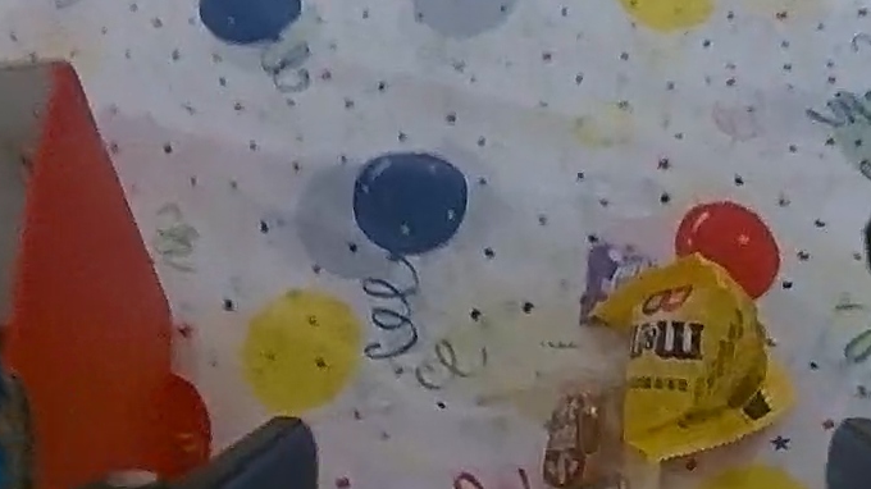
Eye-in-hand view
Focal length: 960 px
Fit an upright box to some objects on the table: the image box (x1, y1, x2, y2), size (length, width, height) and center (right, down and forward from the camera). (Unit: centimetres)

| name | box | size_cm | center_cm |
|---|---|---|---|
| yellow candy packet | [593, 255, 794, 462] | [5.8, 4.2, 4.0] | [6.7, 3.7, 24.9] |

